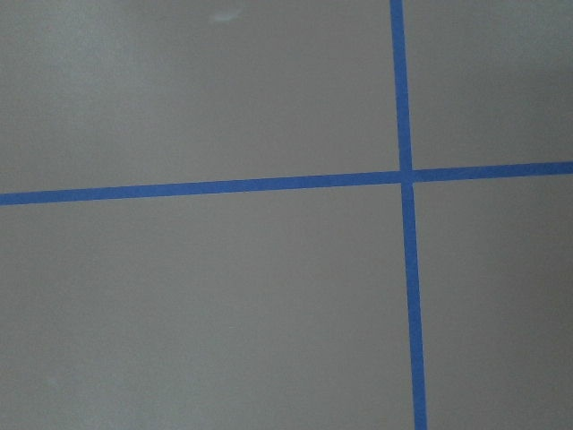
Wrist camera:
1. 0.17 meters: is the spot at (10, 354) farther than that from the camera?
Yes
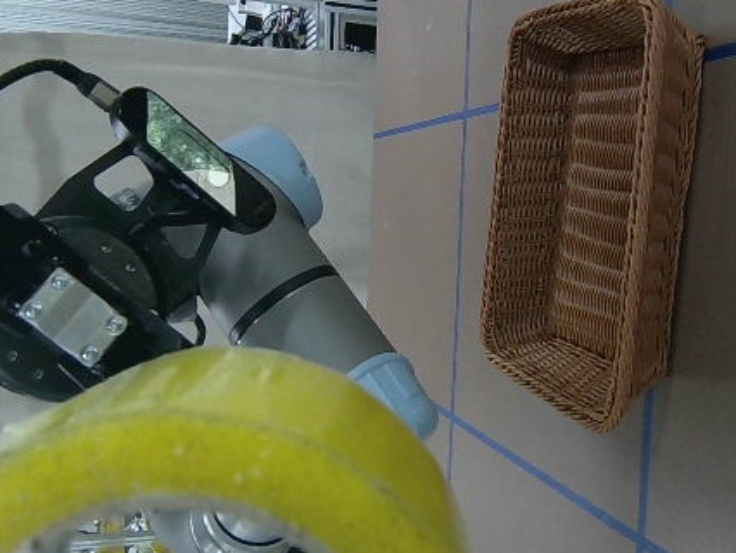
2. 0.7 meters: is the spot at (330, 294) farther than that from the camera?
No
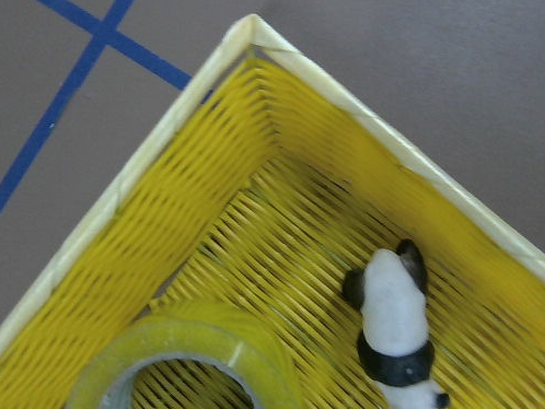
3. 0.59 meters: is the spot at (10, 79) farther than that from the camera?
No
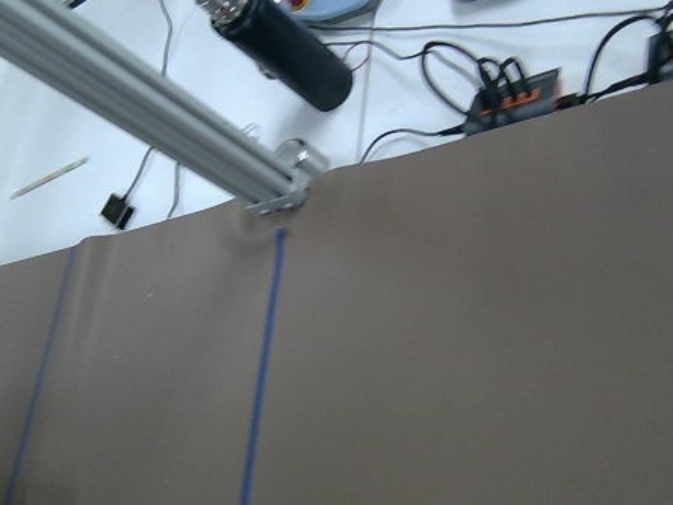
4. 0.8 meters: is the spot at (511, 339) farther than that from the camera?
No
